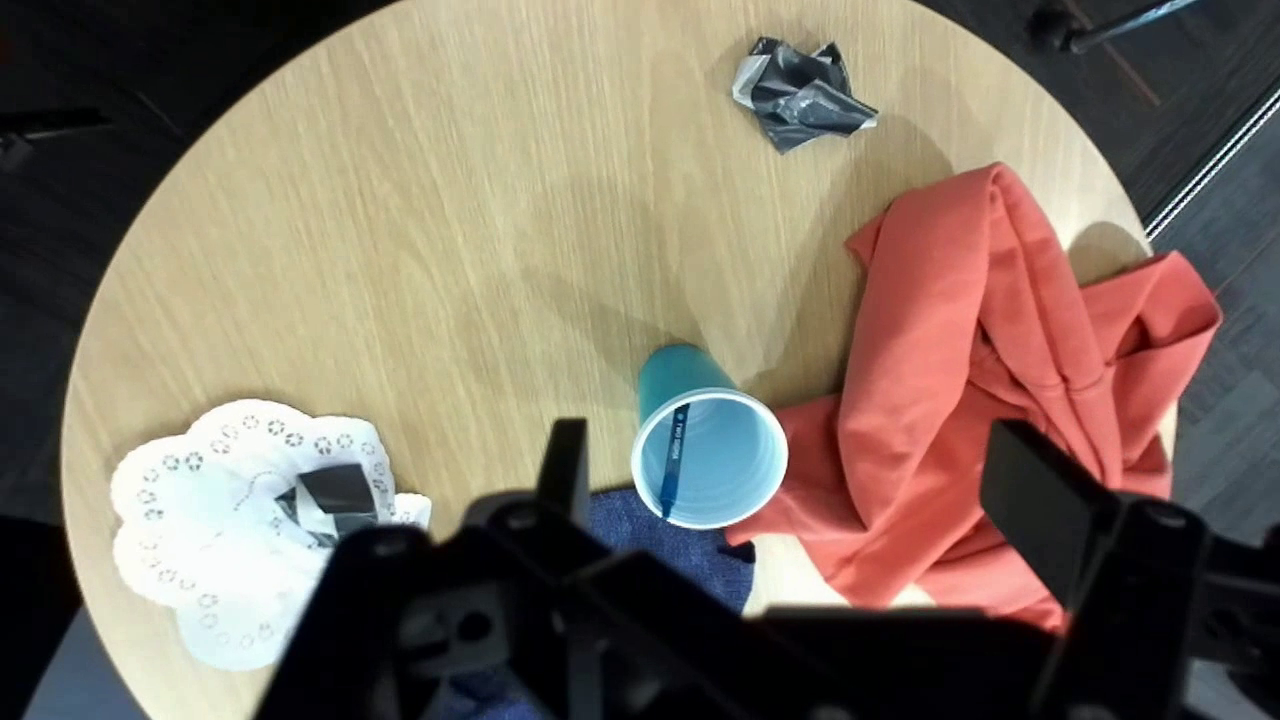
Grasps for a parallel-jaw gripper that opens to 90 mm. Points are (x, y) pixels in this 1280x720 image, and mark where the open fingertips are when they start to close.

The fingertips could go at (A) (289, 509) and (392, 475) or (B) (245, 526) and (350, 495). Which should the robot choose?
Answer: A

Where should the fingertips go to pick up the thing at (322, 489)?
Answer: [[278, 468], [396, 507]]

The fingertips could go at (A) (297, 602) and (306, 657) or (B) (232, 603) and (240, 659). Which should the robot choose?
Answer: B

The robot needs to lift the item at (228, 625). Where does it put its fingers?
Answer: [[248, 589], [272, 669]]

